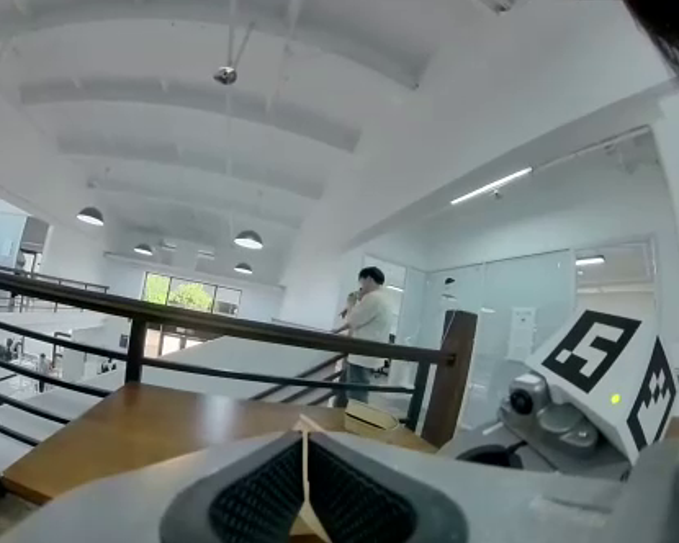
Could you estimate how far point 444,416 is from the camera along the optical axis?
1.254 meters

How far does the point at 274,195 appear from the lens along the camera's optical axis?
4.575m

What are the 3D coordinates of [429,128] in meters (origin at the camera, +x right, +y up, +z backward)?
(0.758, 1.191, -1.932)

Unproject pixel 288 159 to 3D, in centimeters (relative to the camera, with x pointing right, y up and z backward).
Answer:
(-75.2, 177.6, -371.9)

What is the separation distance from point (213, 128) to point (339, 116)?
1770 mm

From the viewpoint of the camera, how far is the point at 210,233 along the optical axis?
5.835 m

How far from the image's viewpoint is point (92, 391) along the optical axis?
23.77 inches

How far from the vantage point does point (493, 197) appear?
9.847ft

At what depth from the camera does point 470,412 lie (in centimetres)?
279.1

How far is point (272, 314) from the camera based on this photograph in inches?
237.40

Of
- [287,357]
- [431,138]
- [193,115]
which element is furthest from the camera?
[193,115]

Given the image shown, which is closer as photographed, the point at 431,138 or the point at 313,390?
the point at 431,138

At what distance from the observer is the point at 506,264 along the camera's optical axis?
9.602ft

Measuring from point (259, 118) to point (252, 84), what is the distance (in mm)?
515

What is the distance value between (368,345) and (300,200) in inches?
162.14

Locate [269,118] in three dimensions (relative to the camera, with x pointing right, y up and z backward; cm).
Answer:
(-86.3, 205.2, -298.1)

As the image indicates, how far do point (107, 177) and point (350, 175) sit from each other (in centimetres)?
475.0

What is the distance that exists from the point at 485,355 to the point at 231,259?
222.80 inches

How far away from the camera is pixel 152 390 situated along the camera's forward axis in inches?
23.85

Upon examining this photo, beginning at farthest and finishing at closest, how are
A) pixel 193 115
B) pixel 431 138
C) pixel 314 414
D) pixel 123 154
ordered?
pixel 123 154, pixel 193 115, pixel 431 138, pixel 314 414

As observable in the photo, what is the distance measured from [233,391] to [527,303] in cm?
335.2

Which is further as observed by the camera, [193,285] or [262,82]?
[193,285]

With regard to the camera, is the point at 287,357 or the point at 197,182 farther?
the point at 197,182
